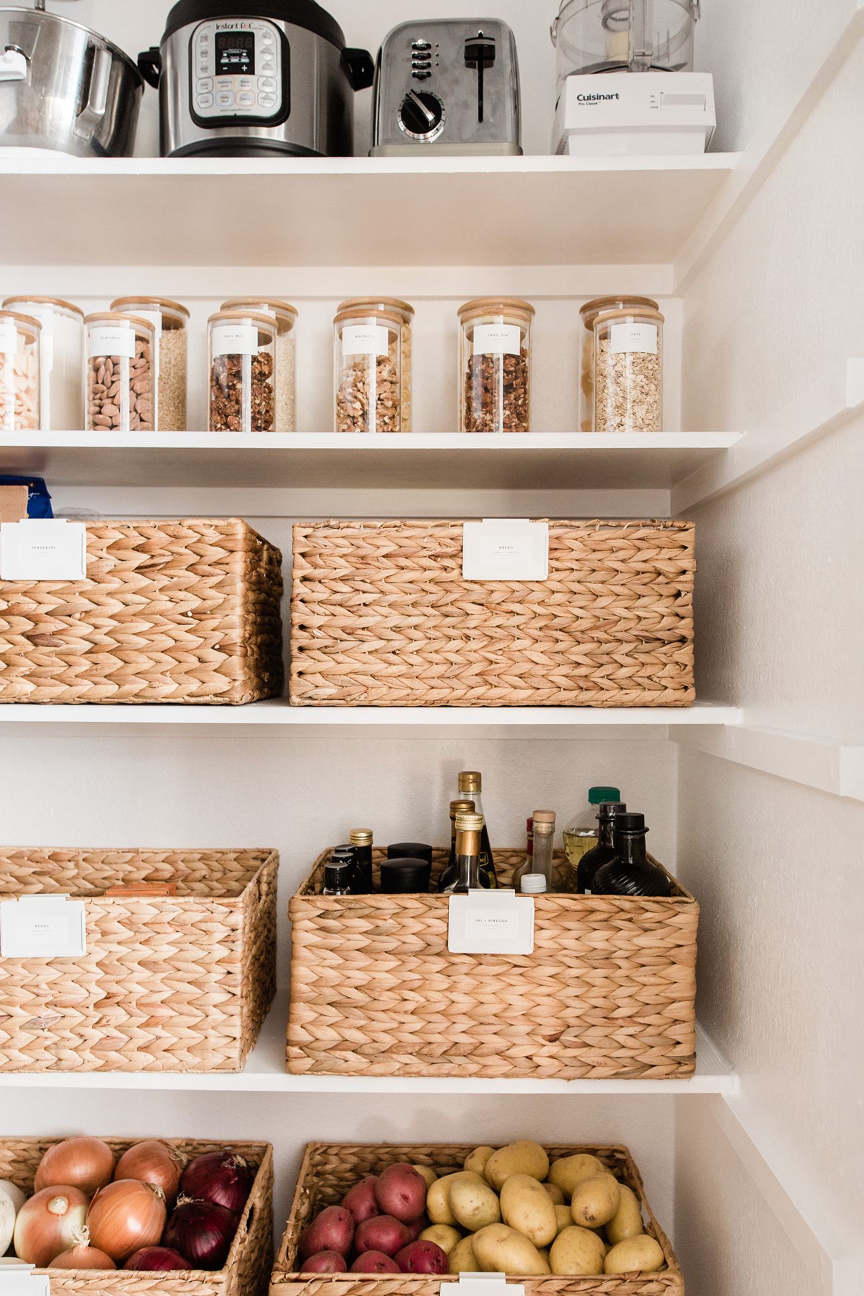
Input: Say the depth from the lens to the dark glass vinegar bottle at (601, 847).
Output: 1.45 metres.
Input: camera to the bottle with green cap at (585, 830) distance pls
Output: 1.56 metres.
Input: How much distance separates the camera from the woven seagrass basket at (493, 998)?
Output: 1.34 metres.
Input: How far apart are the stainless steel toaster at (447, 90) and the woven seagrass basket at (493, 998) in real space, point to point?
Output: 1.11 metres.
